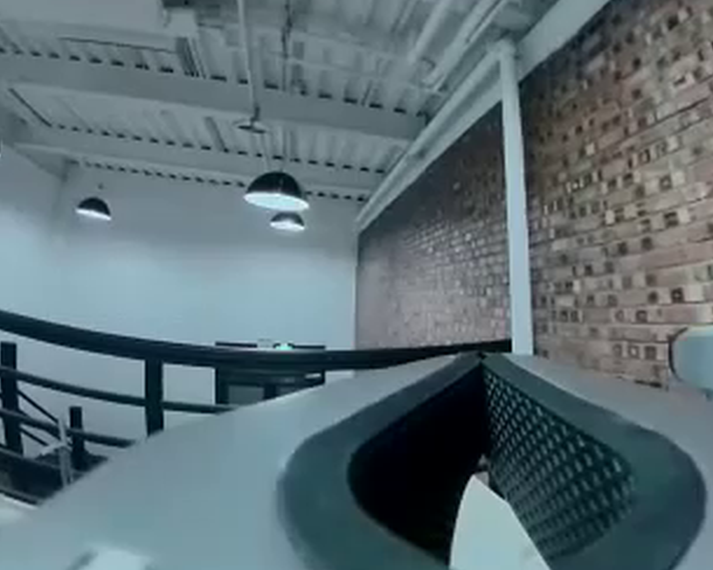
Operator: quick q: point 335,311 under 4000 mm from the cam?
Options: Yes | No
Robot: No
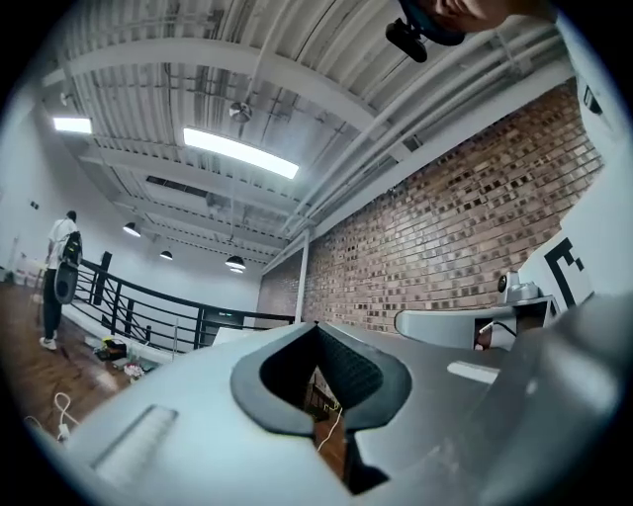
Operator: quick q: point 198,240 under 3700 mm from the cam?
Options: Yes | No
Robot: No
